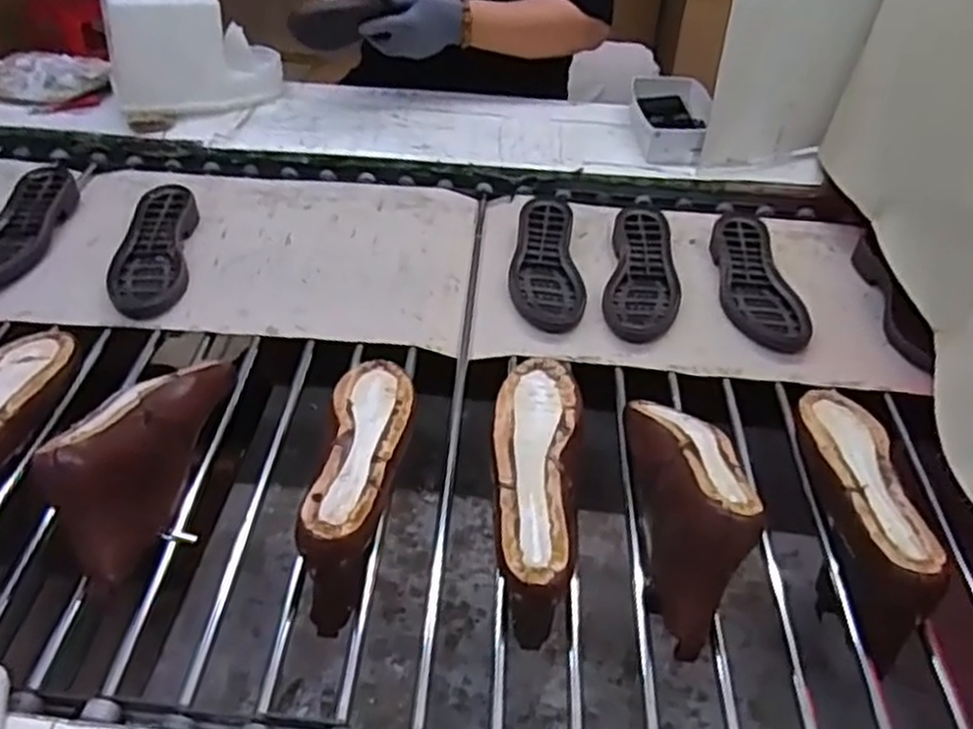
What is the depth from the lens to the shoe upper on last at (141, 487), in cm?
71.2
